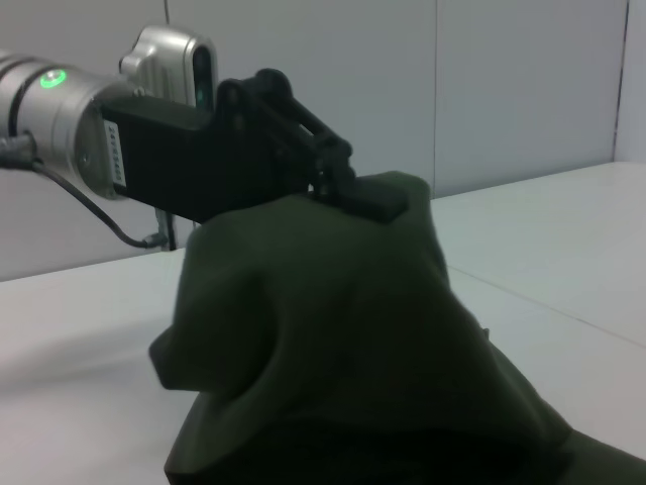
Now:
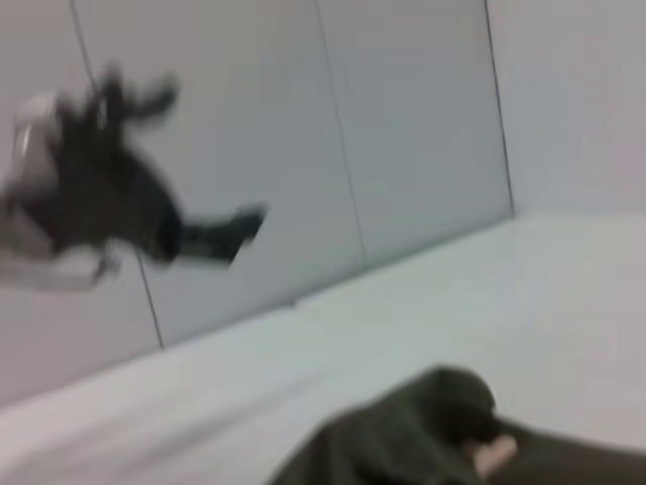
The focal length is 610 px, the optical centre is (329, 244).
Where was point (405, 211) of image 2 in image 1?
[489, 136]
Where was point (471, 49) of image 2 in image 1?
out of view
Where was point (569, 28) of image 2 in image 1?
out of view
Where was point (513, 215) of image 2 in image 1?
[612, 160]
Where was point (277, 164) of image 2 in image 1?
[353, 58]
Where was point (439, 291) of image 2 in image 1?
[514, 237]
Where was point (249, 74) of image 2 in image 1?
out of view
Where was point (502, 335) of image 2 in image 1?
[585, 309]
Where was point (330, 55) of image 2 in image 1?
out of view
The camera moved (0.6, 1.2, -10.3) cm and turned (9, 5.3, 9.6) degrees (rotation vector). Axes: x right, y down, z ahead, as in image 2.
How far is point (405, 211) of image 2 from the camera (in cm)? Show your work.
Match in image 1: (489, 136)
Lens distortion: small
Without the rotation = (489, 136) rotated by (-9, -5.3, -9.6) degrees = (416, 214)
Shift in x = 416 - 405 = 11 px
Pixels from centre = 416 - 329 = 87 px
Depth = (focal length * move right - pixels from centre * move ahead) / shift = (610 * 0.6 - 87 * (-10.3)) / 11 = (366 - (-896.1)) / 11 = 1262.1 / 11 = 114.7 cm
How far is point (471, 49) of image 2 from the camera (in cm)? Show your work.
Match in image 1: out of view, so can't triangulate
Depth by eye: about 119.6 cm
